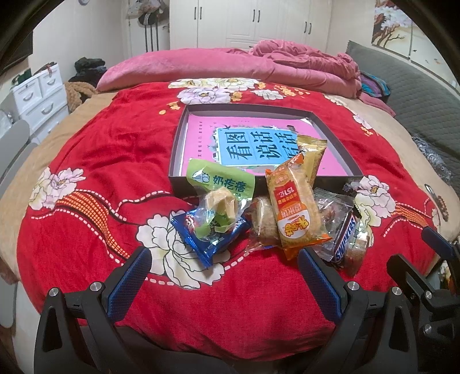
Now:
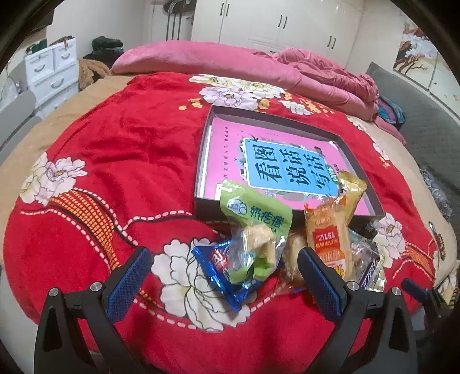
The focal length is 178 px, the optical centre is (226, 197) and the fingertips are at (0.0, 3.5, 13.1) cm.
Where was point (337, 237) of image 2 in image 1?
[296, 190]
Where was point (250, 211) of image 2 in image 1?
[212, 179]
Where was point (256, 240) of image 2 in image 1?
[215, 199]
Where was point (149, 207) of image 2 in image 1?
[135, 192]
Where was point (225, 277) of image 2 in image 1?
[196, 236]
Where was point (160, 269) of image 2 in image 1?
[143, 236]
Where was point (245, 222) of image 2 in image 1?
[208, 187]
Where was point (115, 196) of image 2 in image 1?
[108, 189]
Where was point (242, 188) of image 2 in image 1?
[205, 163]
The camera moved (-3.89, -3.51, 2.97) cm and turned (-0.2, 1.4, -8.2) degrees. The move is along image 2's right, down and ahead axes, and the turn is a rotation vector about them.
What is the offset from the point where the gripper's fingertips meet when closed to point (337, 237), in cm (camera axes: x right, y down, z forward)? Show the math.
Match in image 1: (296, 190)
Lens distortion: too large to triangulate
Estimated depth ~ 14.2 cm
Right of the camera ~ 10.5 cm
Down from the camera ~ 3.8 cm
From the fingertips = (right, down, depth) - fingertips = (10.5, 3.8, 14.2) - (0.0, 3.5, 13.1) = (10.5, 0.3, 1.1) cm
Between the fingers? no
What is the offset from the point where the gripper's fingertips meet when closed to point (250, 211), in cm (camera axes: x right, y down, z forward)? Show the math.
Match in image 1: (212, 179)
Lens distortion: small
Without the rotation = (212, 179) rotated by (0.2, -1.4, 8.2) degrees = (210, 176)
Shift in x = 210 - 250 = -40 px
Pixels from centre = 210 - 226 = -16 px
Depth = (focal length * move right - pixels from centre * move ahead) / shift = (178 * (-3.89) - (-16) * 2.97) / (-40) = (-692.42 - (-47.52)) / (-40) = -644.9 / (-40) = 16.1 cm
Right of the camera = (x - centre x) * depth / focal length = (250 - 226) * 16.1 / 178 = 2.2 cm
Down from the camera = (y - centre y) * depth / focal length = (211 - 197) * 16.1 / 178 = 1.3 cm
From the fingertips = (right, down, depth) - fingertips = (2.2, 1.3, 16.1) - (0.0, 3.5, 13.1) = (2.2, -2.2, 3.0) cm
Between the fingers? no
